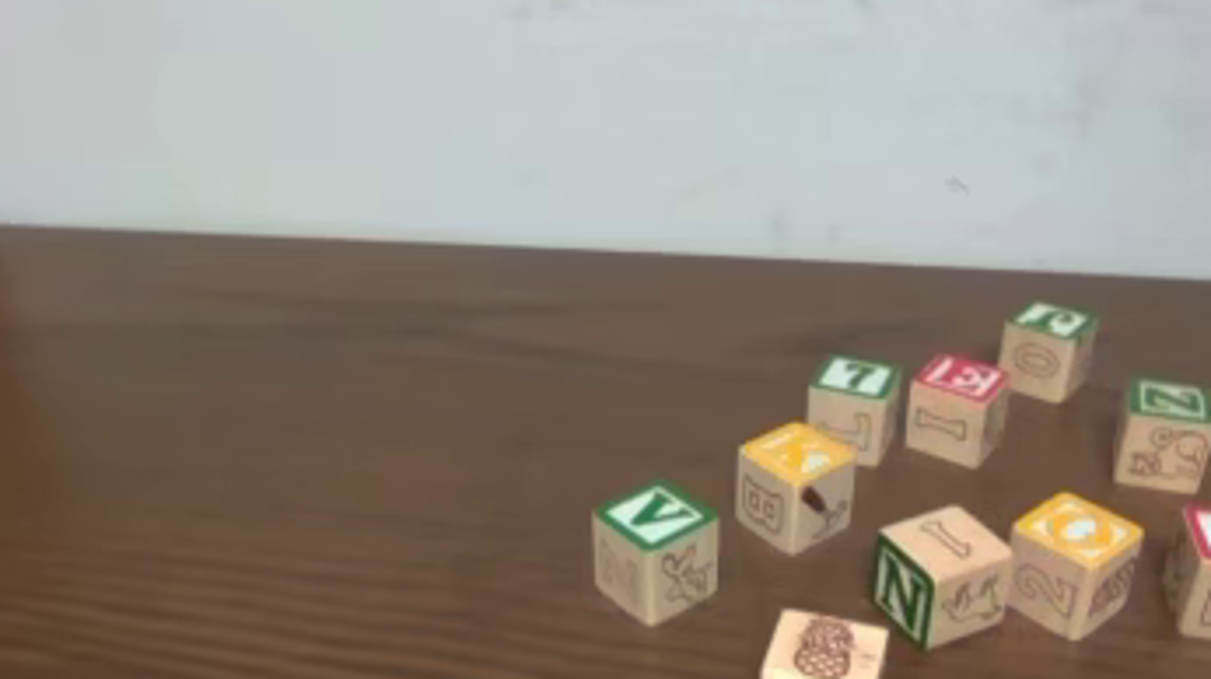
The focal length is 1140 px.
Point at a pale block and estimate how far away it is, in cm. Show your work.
Pixel: (943, 561)
Endpoints: (877, 598), (1010, 553)
Size in pixels = √((1010 − 877)² + (598 − 553)²) = 140 px
Actual size ≈ 4.3 cm
Depth = focal length × actual size ÷ size in pixels = 1140 × 4.3 ÷ 140 = 35.0 cm
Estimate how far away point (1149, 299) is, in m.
0.559
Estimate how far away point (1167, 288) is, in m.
0.570
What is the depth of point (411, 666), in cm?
35.3
